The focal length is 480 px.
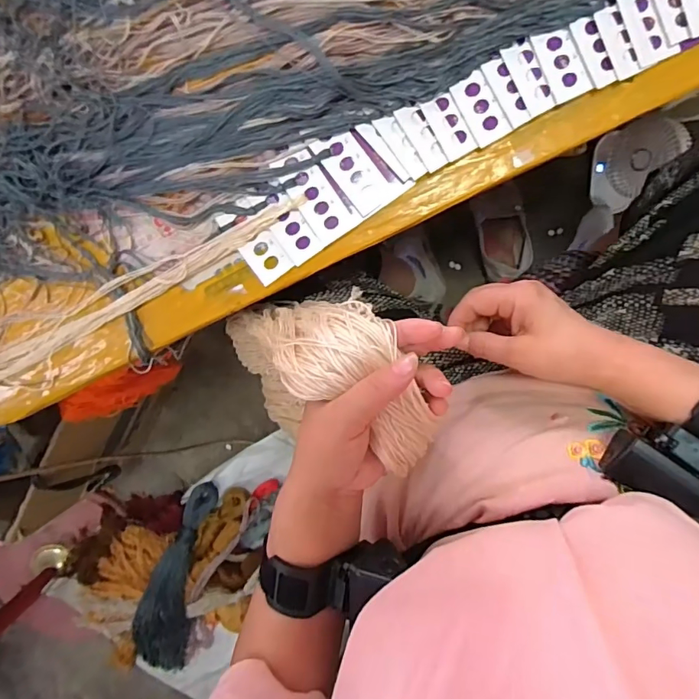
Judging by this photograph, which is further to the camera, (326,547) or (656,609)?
(326,547)

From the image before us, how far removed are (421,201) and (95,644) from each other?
122.8 centimetres

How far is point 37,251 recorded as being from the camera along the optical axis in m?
0.398

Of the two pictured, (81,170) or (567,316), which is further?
(81,170)

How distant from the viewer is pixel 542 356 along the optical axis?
312mm

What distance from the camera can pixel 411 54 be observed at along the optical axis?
339 millimetres

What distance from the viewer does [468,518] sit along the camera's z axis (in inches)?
12.74

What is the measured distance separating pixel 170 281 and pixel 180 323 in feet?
0.126

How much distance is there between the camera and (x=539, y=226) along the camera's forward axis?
2.989 feet

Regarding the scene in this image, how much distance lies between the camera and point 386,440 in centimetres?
28.0

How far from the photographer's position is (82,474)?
2.565 feet

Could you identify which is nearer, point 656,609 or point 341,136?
point 656,609

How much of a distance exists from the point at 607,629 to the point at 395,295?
37.8 cm

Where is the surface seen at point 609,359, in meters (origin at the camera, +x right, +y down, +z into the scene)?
(0.162, 0.006, 0.298)

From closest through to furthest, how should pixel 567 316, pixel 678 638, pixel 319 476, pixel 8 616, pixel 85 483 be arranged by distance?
1. pixel 678 638
2. pixel 319 476
3. pixel 567 316
4. pixel 85 483
5. pixel 8 616

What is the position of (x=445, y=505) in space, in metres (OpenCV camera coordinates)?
(0.067, 0.108, 0.332)

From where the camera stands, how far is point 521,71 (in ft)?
1.120

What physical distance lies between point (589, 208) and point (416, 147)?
2.153ft

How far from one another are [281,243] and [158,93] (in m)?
0.137

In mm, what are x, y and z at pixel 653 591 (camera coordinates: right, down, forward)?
(131, 104, 205)

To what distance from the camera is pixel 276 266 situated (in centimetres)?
38.2

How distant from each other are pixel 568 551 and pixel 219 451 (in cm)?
89.9

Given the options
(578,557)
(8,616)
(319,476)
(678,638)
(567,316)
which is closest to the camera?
(678,638)
